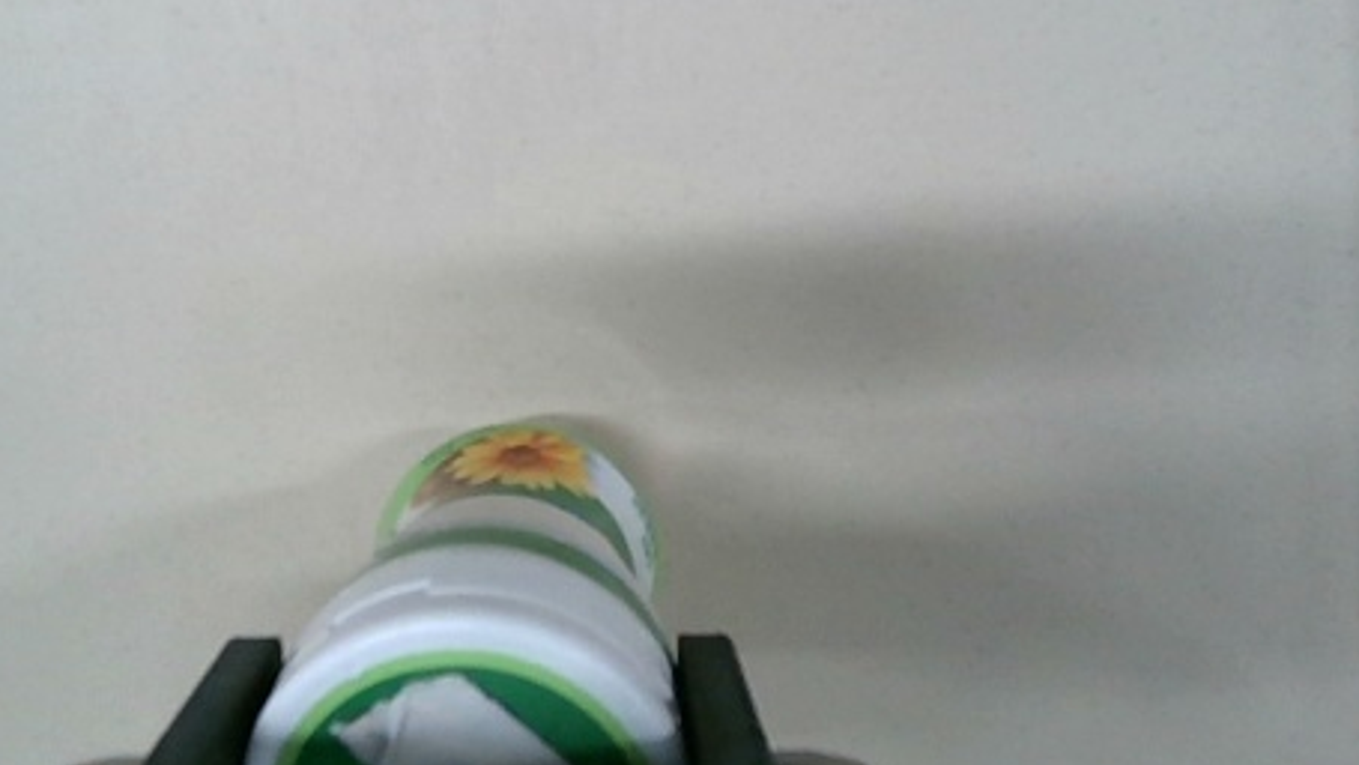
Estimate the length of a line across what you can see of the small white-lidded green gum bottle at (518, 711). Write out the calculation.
Physical span ≈ 4.3 cm
Endpoints: (264, 711), (676, 711)
Apparent span = 676 - 264 = 412 px
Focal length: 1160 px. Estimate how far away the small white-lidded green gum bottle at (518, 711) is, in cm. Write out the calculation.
Depth = focal length · physical span / apparent span = 1160 · 4.3 / 412 = 12.1 cm
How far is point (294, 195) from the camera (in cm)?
21.8
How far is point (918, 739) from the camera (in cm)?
22.9
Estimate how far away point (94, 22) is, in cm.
21.4
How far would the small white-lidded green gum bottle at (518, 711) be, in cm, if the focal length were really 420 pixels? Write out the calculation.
Depth = focal length · physical span / apparent span = 420 · 4.3 / 412 = 4.4 cm
